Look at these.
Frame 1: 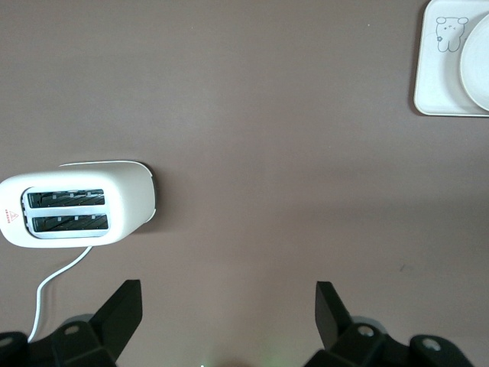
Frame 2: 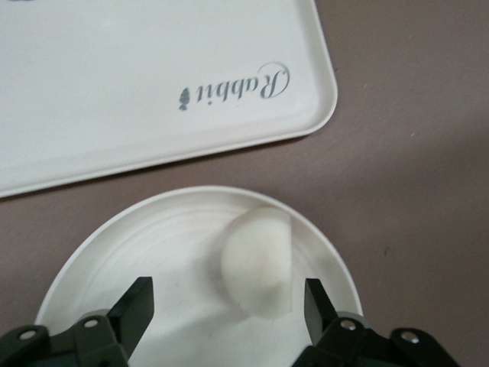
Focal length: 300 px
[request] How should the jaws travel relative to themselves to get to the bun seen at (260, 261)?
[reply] From the current fingertip position, the bun seen at (260, 261) is reached by moving 0.018 m right, 0.017 m up and 0.015 m forward.
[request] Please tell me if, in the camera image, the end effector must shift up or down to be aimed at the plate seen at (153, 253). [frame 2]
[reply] In the wrist camera frame, the gripper points at the plate seen at (153, 253) by going up.
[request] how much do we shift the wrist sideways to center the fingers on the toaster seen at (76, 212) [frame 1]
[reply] Laterally, the toaster seen at (76, 212) lies away from the gripper tips by 0.285 m left.
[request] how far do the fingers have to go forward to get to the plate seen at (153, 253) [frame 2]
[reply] The gripper's remaining advance to be level with the plate seen at (153, 253) is 0.031 m.
